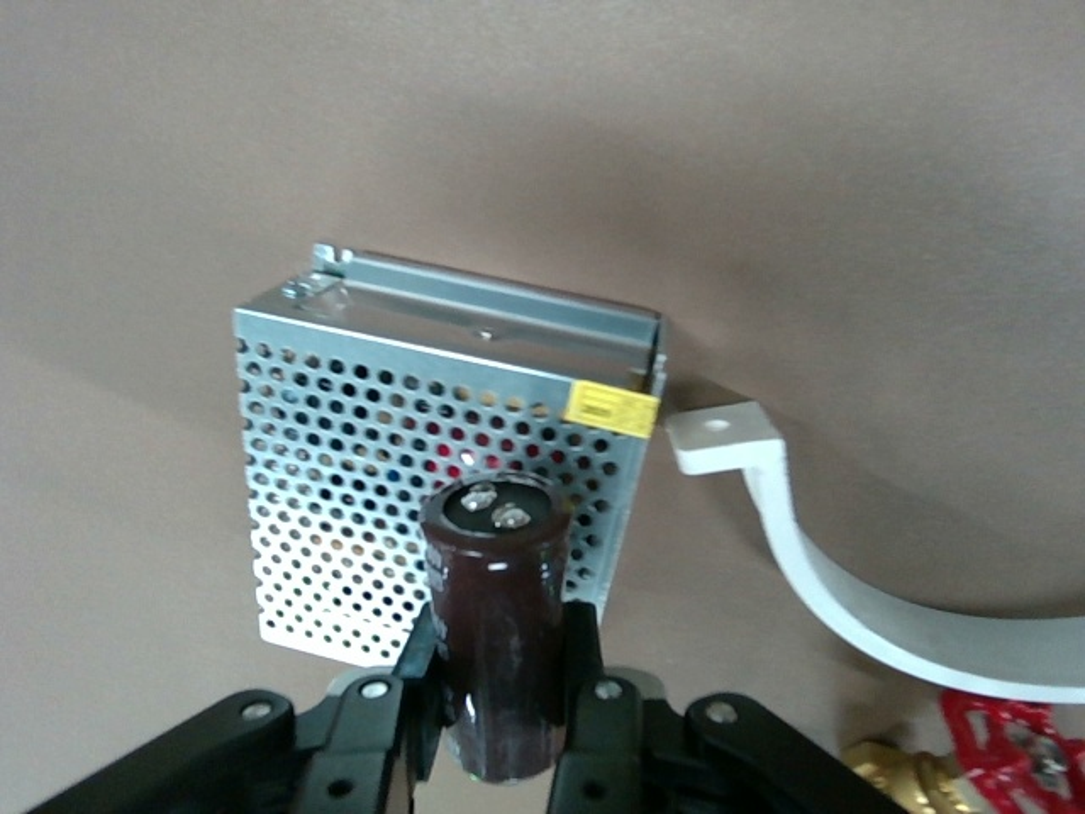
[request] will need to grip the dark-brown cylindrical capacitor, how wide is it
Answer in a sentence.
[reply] The breadth of the dark-brown cylindrical capacitor is about 1.0 in.
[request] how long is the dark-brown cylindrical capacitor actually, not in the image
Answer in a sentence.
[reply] Lengthwise, the dark-brown cylindrical capacitor comes in at around 2.5 in.
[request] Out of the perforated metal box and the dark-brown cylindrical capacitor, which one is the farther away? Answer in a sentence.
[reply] As for the perforated metal box and the dark-brown cylindrical capacitor, the farther away is the perforated metal box.
